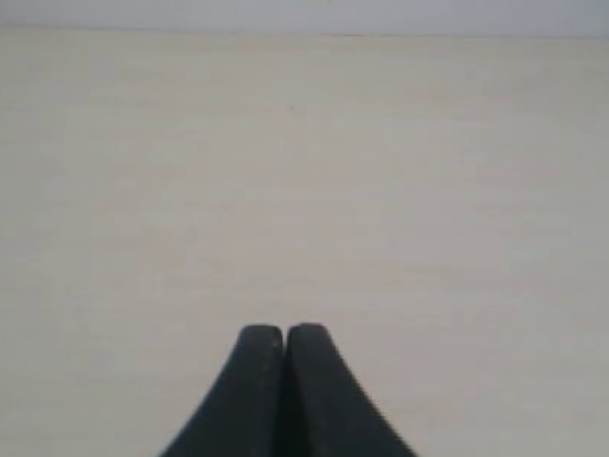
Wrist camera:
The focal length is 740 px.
Is the point at (x=529, y=242) at less than 20 cm from the camera? Reply YES or NO.
Answer:
NO
How far away from the viewer does the point at (x=204, y=34) sit?
Answer:
About 64.6 cm from the camera.
How far into the scene is the point at (x=145, y=55), counting from the camera?
Answer:
I'd estimate 60.5 cm.
how about the point at (x=219, y=238), is it farther than 90 cm from the camera
Reply YES or NO.
Answer:
NO
Quick one: depth of the point at (x=209, y=136)?
Answer:
Maybe 51.1 cm.
Figure out whether the point at (x=257, y=442) or the point at (x=295, y=198) is nearer the camera.
Answer:
It looks like the point at (x=257, y=442) is nearer.
How far do you reckon the point at (x=529, y=242) is from the point at (x=219, y=238)?
Answer:
I'd say 18.1 cm.
how far is the point at (x=257, y=442) from the point at (x=145, y=55) in real life
Answer:
Just about 56.1 cm.
